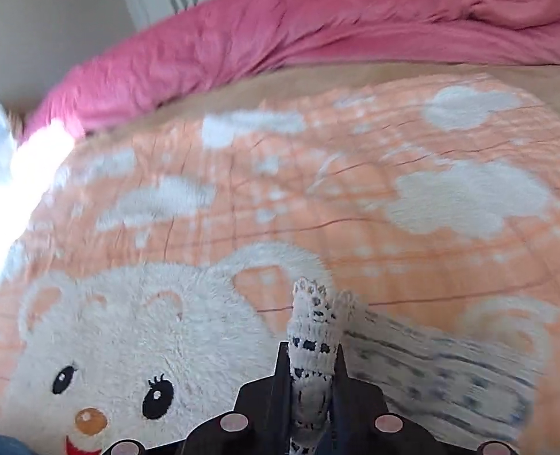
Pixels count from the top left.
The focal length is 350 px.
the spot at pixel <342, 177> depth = 32.4 cm
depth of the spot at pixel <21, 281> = 38.7 cm
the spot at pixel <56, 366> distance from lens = 26.5 cm
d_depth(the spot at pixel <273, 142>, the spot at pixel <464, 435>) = 26.5 cm
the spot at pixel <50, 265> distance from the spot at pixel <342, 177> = 37.5 cm
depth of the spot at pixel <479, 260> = 21.8 cm
